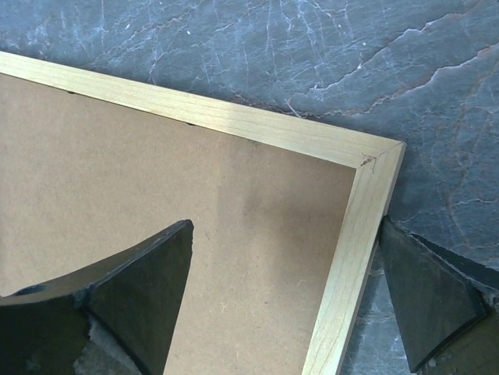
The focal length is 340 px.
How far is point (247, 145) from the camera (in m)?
0.174
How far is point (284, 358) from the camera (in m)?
0.172
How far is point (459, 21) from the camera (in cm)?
13.6
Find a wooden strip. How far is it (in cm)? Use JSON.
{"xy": [376, 173], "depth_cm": 14.7}
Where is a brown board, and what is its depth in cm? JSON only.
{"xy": [87, 171], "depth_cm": 22.4}
